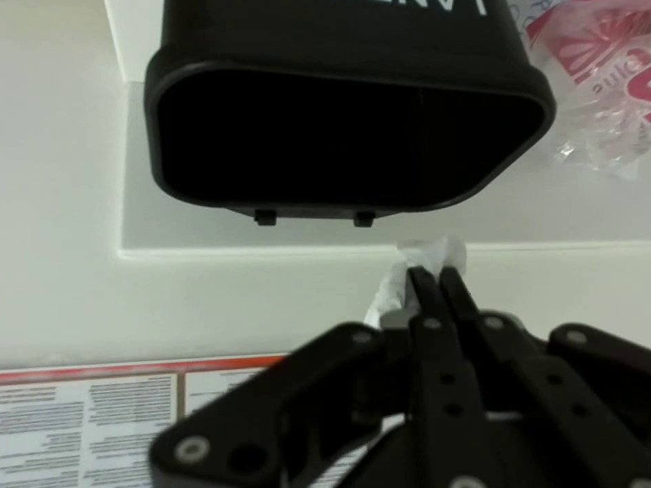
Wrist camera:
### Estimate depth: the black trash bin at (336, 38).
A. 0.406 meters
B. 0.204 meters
B

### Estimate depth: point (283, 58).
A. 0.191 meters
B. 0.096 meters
A

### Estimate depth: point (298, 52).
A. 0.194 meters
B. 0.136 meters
A

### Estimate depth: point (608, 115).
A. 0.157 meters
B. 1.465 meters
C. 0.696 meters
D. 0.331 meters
D

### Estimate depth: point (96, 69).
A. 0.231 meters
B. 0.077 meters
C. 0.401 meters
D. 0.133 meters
C

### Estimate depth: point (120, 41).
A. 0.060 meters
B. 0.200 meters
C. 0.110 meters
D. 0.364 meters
D

